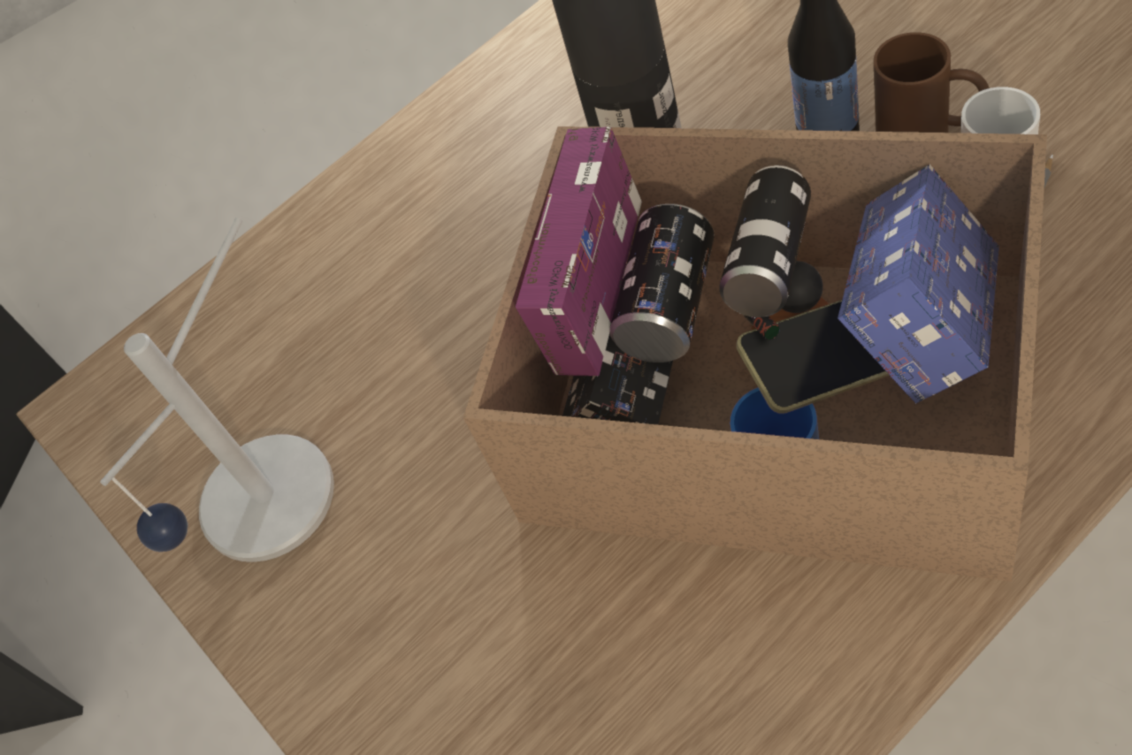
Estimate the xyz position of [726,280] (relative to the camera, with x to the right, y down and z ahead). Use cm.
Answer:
(12.3, -7.4, 97.5)

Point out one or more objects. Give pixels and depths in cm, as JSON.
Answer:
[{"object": "ball", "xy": [804, 288], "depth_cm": 102.7}, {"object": "can", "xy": [662, 284], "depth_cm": 101.7}]

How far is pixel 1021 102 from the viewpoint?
1.130 m

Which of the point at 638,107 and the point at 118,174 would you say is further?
the point at 118,174

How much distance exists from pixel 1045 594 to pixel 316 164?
1.625m

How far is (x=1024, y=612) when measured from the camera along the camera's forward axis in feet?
5.830

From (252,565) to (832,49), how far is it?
26.98 inches

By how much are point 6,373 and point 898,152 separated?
179.0 cm

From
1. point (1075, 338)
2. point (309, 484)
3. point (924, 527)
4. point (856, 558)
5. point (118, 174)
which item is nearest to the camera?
point (924, 527)

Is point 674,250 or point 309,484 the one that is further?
point 309,484

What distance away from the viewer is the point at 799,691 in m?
0.957

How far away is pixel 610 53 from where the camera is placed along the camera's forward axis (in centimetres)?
111.2

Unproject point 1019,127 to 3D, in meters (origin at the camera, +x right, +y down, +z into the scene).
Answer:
(0.411, -0.226, 1.155)

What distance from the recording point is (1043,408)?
104.4 centimetres

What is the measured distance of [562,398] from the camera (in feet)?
3.778

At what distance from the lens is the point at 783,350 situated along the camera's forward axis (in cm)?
99.4

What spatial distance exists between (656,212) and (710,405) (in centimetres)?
17.7

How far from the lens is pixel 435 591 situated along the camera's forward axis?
1.073 metres
